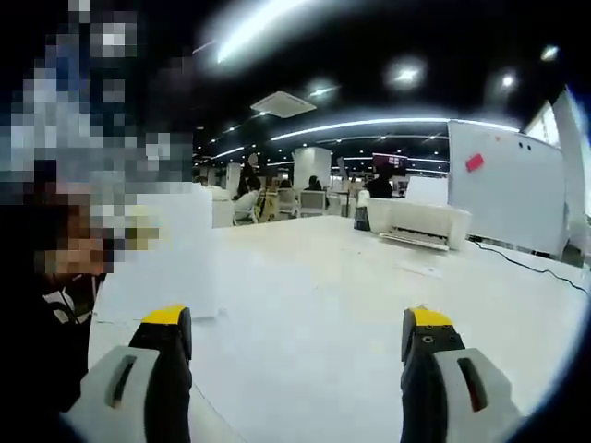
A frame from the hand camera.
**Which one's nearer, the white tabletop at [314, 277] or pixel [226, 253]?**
the white tabletop at [314, 277]

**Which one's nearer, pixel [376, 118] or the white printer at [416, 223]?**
the white printer at [416, 223]

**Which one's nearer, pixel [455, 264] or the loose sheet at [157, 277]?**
the loose sheet at [157, 277]

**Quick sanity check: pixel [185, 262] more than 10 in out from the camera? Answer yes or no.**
no

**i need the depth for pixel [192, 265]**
20.5 cm

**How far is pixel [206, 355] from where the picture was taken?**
14.9 cm

